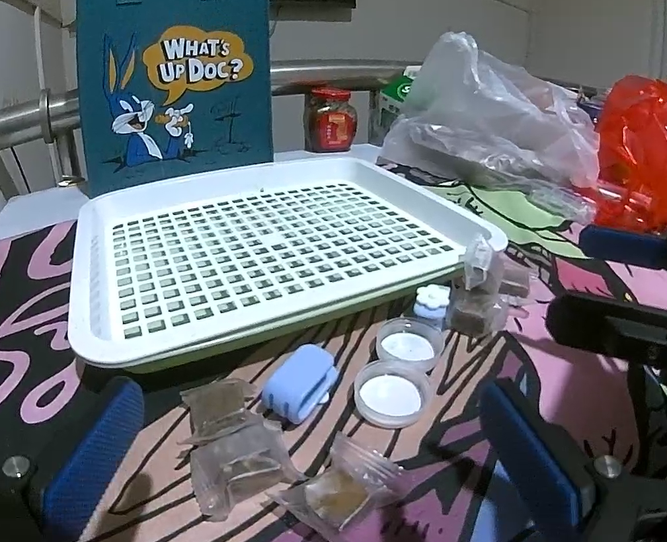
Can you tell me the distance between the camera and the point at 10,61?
519mm

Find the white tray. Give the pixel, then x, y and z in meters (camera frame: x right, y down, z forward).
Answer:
[89,272], at (-0.162, 0.002, 0.236)

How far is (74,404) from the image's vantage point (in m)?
0.183

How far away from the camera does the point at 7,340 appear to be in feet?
0.705

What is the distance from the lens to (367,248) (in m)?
0.327

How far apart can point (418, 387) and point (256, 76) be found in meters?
0.450

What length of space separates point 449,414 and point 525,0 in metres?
2.906

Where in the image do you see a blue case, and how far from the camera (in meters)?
(299, 388), 0.184 meters

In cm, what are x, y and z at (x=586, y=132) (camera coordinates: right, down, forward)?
(30.8, -16.4, 40.1)

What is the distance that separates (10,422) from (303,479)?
16.6cm

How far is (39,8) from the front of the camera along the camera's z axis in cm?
68.9

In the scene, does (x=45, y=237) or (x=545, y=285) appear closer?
(x=545, y=285)

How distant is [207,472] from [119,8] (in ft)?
1.647

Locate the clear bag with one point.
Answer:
(489,114)

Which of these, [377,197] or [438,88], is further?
[438,88]

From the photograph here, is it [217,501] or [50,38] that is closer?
[217,501]

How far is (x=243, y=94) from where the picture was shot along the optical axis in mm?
494

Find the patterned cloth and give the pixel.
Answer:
(6,345)

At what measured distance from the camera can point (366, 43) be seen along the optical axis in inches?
68.26

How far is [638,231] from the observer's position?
1.257ft

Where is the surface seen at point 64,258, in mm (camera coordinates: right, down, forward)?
(-247, -11, 315)
